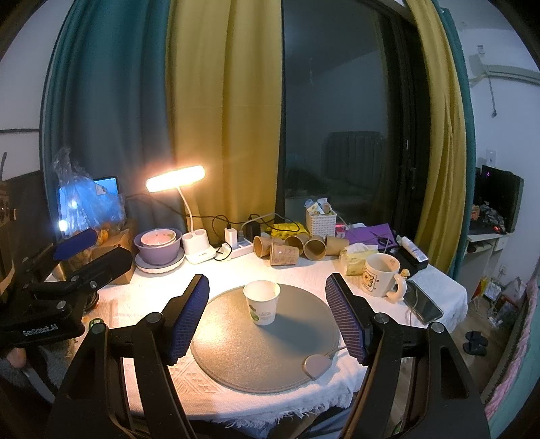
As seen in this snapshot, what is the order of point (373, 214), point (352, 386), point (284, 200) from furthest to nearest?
point (373, 214) > point (284, 200) > point (352, 386)

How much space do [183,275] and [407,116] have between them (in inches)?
52.84

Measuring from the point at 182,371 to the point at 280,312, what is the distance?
0.827 feet

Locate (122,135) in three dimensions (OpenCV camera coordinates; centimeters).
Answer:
(-49.1, -28.7, 53.1)

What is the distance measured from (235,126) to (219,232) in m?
0.36

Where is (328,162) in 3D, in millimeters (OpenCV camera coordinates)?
(300, -289, 973)

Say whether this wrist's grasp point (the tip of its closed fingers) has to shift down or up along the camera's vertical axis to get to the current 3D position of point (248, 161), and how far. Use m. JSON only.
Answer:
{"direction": "up", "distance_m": 0.230}

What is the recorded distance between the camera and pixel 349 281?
54.1 centimetres

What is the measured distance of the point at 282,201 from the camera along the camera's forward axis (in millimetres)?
817

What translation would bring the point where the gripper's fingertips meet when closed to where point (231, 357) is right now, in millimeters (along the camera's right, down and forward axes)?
(-69, 215, 192)

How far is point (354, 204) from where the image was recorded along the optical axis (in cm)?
115.1

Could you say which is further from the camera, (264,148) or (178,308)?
(264,148)

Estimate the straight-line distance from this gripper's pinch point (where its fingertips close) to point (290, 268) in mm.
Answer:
505

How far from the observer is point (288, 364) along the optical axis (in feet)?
1.01

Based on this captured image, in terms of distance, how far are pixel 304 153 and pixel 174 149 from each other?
566 millimetres

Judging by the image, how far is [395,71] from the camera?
0.85 metres

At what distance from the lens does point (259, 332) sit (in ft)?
1.26

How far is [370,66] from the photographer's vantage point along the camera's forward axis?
2.909ft

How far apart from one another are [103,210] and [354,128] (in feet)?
3.89

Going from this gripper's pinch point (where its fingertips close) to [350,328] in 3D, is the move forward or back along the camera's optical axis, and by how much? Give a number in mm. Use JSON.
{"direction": "back", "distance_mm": 50}

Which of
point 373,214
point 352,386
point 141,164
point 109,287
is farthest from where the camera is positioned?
point 373,214

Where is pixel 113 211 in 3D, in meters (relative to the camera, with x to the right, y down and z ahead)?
(-0.479, -0.030, 0.513)

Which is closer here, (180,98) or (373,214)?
(180,98)

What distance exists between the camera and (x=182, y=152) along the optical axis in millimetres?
562

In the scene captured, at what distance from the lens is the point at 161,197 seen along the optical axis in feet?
2.09

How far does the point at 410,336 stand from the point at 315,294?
0.47m

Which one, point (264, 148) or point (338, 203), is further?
point (338, 203)
